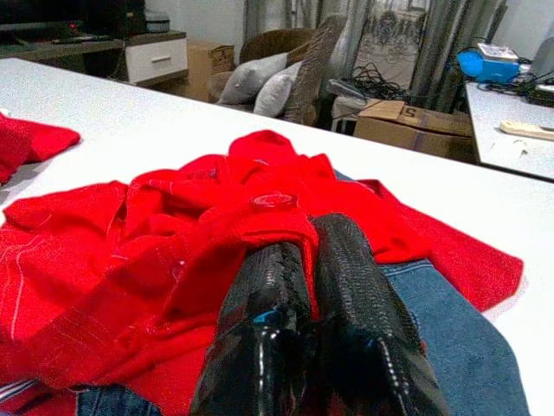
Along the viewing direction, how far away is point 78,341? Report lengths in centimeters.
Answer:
15.0 centimeters or so.
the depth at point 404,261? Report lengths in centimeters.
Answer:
The camera is 31.7 centimeters from point 404,261.
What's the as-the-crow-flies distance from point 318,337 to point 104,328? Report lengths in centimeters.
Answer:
Best guess: 11.4 centimeters.
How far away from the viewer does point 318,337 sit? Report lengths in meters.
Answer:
Roughly 0.063 meters from the viewpoint.
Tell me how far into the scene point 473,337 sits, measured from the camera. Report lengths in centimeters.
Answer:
26.2 centimeters.
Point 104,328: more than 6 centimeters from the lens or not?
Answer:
Yes
